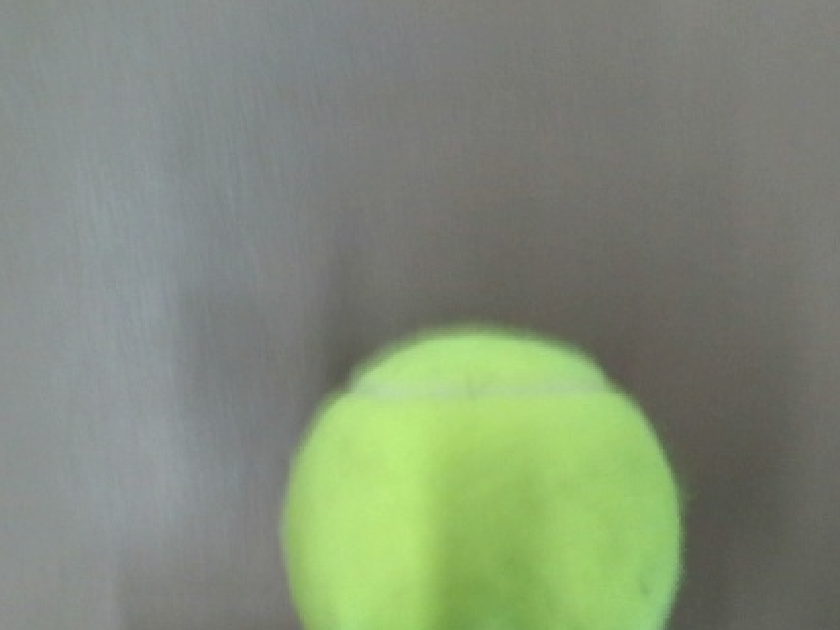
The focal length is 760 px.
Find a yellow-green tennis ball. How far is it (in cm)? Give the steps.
Pixel: (479, 513)
Endpoints: (281, 533), (680, 533)
Size in pixels = 680 − 281 = 399 px
True size ≈ 6.6 cm
Distance = focal length × true size / size in pixels = 760 × 6.6 / 399 = 12.6 cm
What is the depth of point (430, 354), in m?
0.13
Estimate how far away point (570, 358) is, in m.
0.13
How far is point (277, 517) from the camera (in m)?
0.15
